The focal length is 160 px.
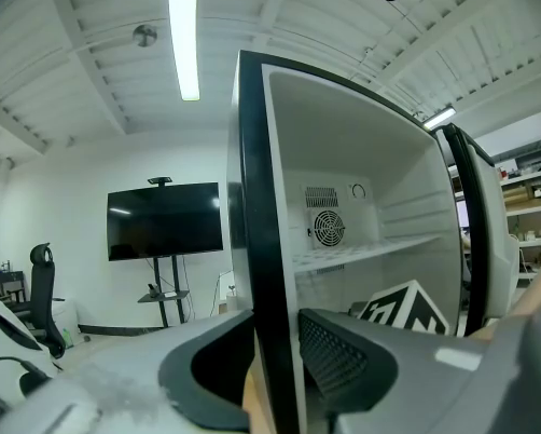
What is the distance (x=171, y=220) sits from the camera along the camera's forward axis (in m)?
1.508

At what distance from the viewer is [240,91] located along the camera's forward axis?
0.118 metres

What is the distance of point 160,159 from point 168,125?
22.92 inches

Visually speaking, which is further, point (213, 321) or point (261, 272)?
point (261, 272)

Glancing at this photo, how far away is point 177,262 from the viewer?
1.717 metres

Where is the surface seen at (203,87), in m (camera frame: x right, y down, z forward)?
(-0.821, -1.578, 1.644)

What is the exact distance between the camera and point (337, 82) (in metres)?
0.158

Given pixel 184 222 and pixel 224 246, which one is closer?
pixel 184 222

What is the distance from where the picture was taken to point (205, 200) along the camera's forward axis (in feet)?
5.323

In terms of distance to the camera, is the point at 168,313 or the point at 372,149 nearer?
the point at 372,149

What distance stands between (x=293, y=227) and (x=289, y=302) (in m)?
0.245

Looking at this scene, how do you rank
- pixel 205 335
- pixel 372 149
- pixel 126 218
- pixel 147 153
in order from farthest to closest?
pixel 147 153 → pixel 126 218 → pixel 372 149 → pixel 205 335

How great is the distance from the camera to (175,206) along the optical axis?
5.062 feet

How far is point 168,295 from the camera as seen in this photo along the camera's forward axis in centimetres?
134.2

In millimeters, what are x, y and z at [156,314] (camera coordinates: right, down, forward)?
(-1392, 1155, 1547)

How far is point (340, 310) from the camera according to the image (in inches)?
13.08

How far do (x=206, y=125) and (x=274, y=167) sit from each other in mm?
2667

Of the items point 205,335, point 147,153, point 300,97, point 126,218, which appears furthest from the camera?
point 147,153

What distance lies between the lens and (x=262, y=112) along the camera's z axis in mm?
117

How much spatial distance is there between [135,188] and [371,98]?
2.507 metres

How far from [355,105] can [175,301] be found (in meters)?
2.206

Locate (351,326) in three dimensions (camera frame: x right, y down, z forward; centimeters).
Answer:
(3.9, 5.2, 6.3)

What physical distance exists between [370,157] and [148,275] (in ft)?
7.482
